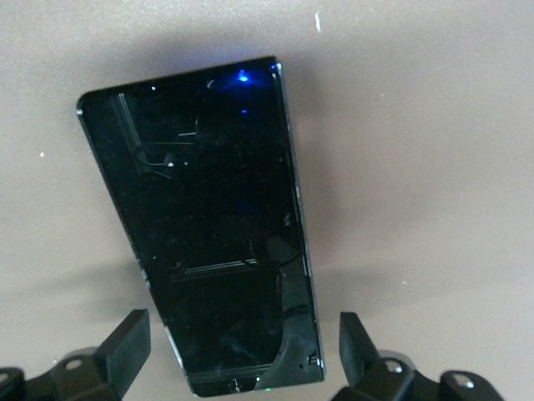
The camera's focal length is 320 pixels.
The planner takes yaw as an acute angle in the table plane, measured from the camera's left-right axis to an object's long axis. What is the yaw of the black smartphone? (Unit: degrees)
80 deg.
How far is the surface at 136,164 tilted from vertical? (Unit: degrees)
88 deg.
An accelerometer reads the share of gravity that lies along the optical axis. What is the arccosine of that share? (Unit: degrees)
26 deg.
